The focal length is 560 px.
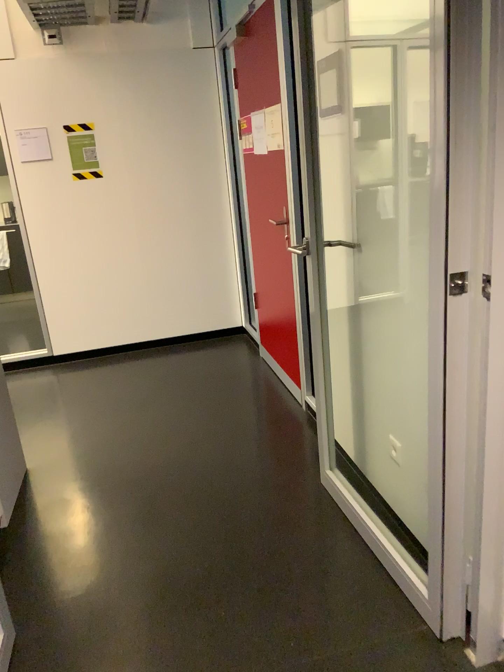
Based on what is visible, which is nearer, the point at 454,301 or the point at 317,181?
the point at 454,301

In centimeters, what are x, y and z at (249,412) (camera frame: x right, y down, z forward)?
(-1, 48, 318)

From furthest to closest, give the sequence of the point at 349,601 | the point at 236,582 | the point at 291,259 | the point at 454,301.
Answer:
the point at 291,259 → the point at 236,582 → the point at 349,601 → the point at 454,301

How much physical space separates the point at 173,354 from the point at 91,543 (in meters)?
2.20

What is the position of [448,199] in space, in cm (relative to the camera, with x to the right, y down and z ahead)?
(45, -29, 126)

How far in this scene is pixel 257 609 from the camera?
1.78m

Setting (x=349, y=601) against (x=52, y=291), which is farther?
(x=52, y=291)

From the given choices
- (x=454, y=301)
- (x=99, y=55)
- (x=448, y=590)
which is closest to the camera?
(x=454, y=301)

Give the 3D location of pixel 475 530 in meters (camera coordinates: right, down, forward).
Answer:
(0.60, 0.54, 1.49)

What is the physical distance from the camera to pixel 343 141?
2.04m

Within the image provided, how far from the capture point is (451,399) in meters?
1.40

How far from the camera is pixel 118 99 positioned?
394 cm

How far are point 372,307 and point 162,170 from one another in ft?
8.57

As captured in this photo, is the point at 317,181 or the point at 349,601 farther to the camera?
the point at 317,181

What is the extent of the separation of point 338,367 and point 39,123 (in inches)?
110

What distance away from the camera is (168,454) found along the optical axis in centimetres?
281

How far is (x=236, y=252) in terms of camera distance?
4359mm

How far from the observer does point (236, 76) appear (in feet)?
10.9

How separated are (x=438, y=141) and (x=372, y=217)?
67 centimetres

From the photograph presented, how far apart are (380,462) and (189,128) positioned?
2.95 meters

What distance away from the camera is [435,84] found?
118 cm

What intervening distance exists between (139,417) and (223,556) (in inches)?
54.0

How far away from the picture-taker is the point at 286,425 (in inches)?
117
